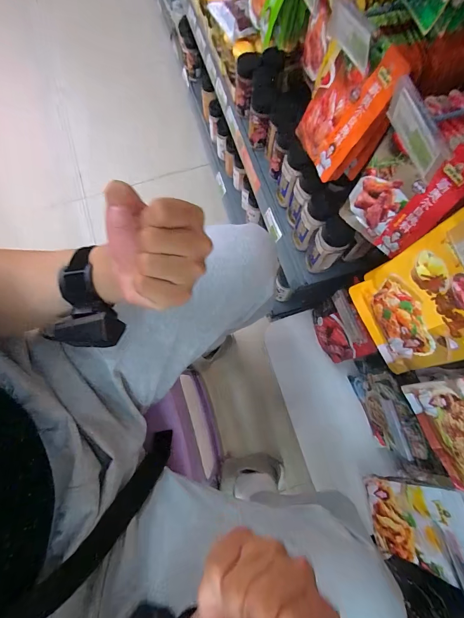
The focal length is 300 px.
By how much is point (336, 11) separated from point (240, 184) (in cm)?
51.2

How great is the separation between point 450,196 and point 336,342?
0.444 meters

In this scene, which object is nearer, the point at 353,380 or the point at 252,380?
the point at 353,380

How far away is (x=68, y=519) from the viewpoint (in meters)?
0.325

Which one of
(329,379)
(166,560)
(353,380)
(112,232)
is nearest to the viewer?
(112,232)

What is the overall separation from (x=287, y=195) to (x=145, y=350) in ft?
1.501

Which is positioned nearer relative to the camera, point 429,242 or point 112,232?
point 112,232

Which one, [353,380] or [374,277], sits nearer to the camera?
[374,277]

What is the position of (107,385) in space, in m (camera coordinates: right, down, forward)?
(-0.160, 0.098, 0.382)

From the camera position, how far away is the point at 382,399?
0.646 m

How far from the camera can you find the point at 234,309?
437mm

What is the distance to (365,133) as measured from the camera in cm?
41.2

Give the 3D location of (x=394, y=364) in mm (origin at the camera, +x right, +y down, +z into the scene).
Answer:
(253, 86, 463)

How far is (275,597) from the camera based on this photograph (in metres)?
0.193

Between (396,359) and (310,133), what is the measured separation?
0.392 meters

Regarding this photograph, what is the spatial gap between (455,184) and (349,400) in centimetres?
65.4

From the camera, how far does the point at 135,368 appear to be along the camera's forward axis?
403 mm

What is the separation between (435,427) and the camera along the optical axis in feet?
1.421

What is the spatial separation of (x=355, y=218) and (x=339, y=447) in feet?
2.095

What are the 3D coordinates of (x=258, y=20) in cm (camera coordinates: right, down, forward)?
(4.9, -53.6, 55.2)

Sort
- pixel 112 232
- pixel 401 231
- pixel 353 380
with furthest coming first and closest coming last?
pixel 353 380 → pixel 401 231 → pixel 112 232

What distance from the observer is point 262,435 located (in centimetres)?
91.0

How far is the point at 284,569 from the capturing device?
0.209 m
